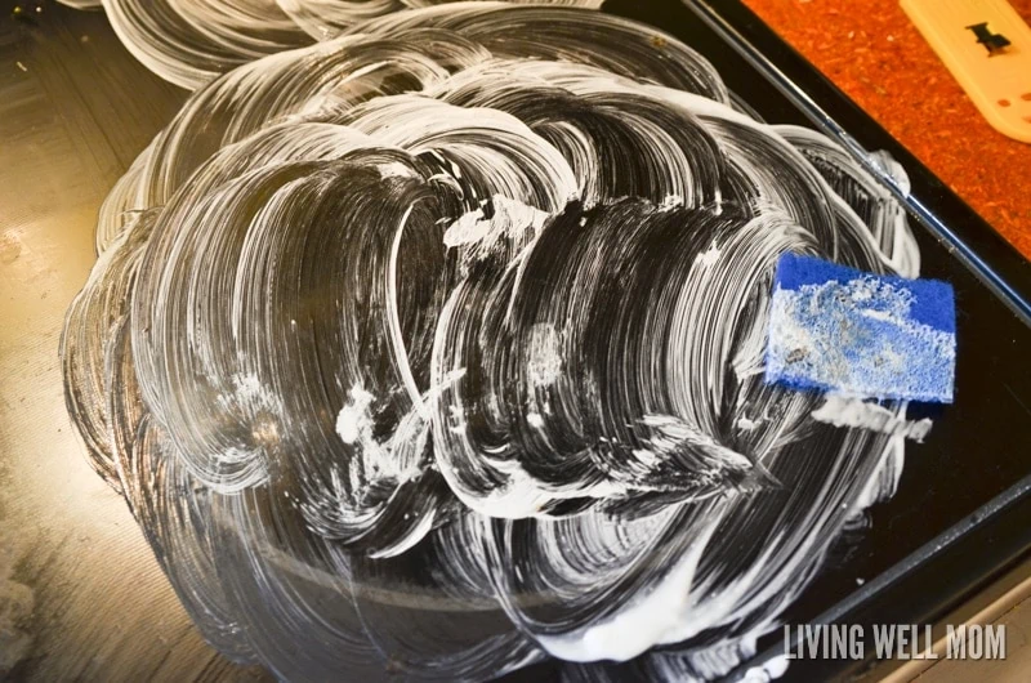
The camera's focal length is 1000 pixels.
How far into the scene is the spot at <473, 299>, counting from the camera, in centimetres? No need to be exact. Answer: 44 cm
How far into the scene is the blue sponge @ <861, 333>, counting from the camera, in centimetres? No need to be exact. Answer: 43 cm
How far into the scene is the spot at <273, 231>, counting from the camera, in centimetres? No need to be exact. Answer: 45 cm
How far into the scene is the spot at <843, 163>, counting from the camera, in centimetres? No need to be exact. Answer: 48 cm
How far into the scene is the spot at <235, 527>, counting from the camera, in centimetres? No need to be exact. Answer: 40 cm
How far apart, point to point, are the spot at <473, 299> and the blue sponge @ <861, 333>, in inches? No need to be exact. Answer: 7 in
